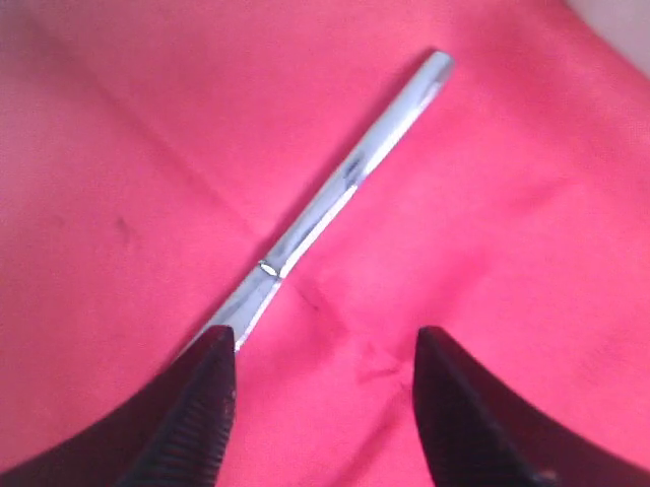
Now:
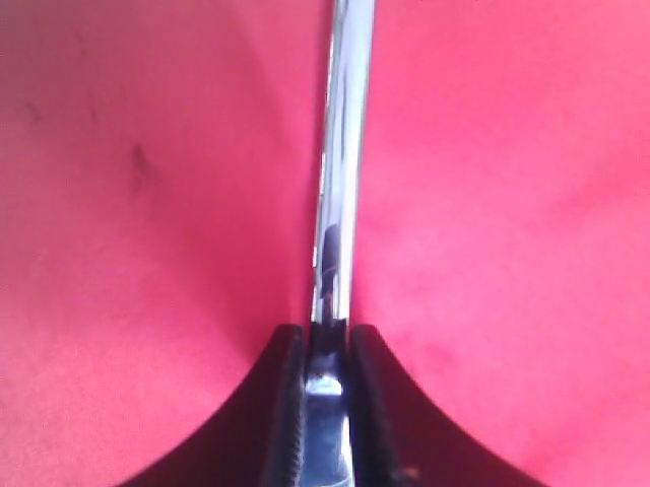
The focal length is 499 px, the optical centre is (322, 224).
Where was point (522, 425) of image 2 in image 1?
[396, 311]
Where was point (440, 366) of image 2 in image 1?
[333, 292]
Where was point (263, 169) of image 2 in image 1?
[193, 213]
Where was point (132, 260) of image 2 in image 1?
[139, 290]
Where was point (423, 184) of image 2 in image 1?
[287, 188]
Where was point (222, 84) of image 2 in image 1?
[155, 174]
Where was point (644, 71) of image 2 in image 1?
[398, 69]
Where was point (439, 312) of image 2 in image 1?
[322, 261]
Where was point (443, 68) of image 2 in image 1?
[276, 116]
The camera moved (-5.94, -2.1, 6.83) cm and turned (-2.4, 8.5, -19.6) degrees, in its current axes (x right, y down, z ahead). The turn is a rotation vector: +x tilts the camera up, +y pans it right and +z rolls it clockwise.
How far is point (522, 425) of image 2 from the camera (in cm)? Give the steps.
Same point in image 1: (396, 311)
Lens distortion: small
With the camera's turn undone = (396, 311) rotated by (2.4, -8.5, 19.6) degrees = (293, 296)
Shift in x = 293 - 522 = -229 px
Pixels from centre = 293 - 322 = -29 px
Depth = (focal length · move right - pixels from centre · move ahead) / shift = (499 · (-5.94) - (-29) · 6.83) / (-229) = (-2964.06 - (-198.07)) / (-229) = -2765.99 / (-229) = 12.1 cm
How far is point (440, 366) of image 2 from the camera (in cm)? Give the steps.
Same point in image 1: (333, 292)
Lens distortion: small
With the camera's turn undone = (333, 292) rotated by (2.4, -8.5, 19.6) degrees = (240, 259)
Shift in x = 240 - 440 = -200 px
Pixels from centre = 240 - 322 = -82 px
Depth = (focal length · move right - pixels from centre · move ahead) / shift = (499 · (-5.94) - (-82) · 6.83) / (-200) = (-2964.06 - (-560.06)) / (-200) = -2404 / (-200) = 12.0 cm
